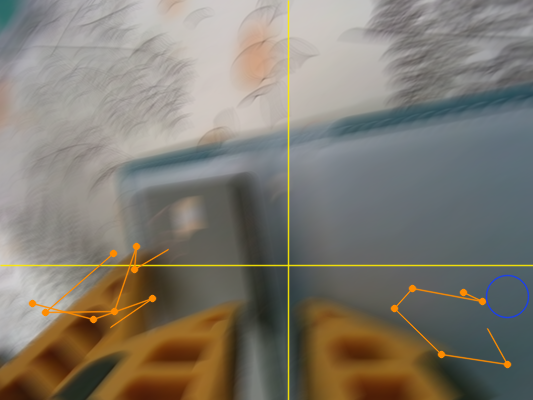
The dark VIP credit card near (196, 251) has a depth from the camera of 11.4 centimetres.
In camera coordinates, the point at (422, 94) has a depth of 7.3 centimetres.
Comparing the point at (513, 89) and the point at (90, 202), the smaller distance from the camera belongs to the point at (513, 89).
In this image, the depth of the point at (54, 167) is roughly 18.6 centimetres.
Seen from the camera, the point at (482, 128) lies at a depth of 6.6 centimetres.
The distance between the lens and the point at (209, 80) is 10.8 centimetres.
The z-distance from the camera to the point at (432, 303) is 7.6 centimetres.
